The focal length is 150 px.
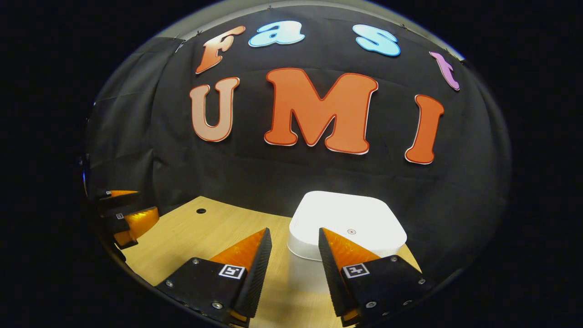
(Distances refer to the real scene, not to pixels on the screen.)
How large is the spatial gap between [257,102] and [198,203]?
66.2cm

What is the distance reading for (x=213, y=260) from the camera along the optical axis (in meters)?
0.074

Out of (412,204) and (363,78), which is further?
(412,204)

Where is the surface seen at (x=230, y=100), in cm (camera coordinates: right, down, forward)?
(-22.4, -27.5, 43.7)

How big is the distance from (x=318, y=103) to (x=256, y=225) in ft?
1.870

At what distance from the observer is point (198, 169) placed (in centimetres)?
63.5

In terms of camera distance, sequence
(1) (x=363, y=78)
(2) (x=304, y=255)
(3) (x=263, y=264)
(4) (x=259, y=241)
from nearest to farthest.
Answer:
(3) (x=263, y=264) < (4) (x=259, y=241) < (2) (x=304, y=255) < (1) (x=363, y=78)

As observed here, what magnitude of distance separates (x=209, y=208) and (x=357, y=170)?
0.705 meters

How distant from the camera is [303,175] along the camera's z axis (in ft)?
1.676

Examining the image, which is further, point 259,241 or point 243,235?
point 243,235

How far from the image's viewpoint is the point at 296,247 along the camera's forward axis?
17.7 cm

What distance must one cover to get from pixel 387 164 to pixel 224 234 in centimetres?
67.3

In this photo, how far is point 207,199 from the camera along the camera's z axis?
0.719m

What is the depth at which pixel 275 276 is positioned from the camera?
317mm

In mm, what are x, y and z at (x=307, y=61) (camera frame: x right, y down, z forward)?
(47, -378, 336)

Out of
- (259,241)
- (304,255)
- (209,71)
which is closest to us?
(259,241)

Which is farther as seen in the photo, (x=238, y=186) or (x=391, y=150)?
(x=238, y=186)

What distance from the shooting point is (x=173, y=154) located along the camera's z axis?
594 mm

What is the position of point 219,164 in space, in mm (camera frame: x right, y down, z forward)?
(-321, -19, 581)

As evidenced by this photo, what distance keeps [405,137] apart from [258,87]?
0.523 metres

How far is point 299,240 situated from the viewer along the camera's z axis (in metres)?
0.173

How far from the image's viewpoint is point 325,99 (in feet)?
1.226

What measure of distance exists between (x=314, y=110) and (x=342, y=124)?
0.093 metres
